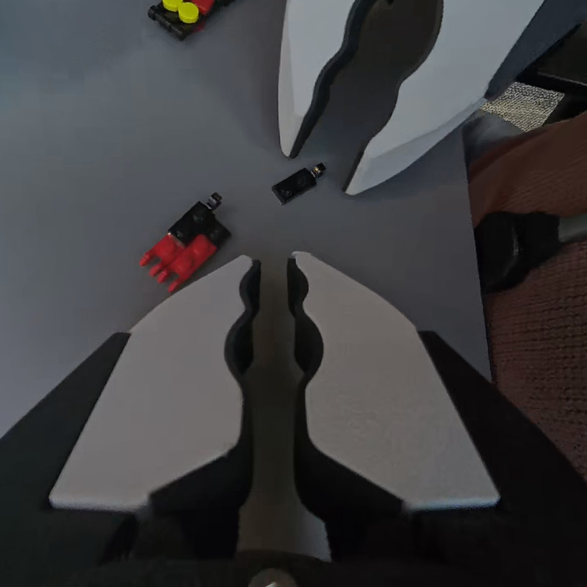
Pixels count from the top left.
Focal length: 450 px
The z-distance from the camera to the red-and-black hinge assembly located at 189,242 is 6.1 inches.
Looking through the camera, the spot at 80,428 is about 2.8 inches away.
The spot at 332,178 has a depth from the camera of 7.2 inches.
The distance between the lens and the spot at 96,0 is 7.0 inches.
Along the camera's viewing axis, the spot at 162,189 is 6.5 inches out.
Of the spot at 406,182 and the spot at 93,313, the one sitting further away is the spot at 406,182.
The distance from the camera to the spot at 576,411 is 5.4 inches.
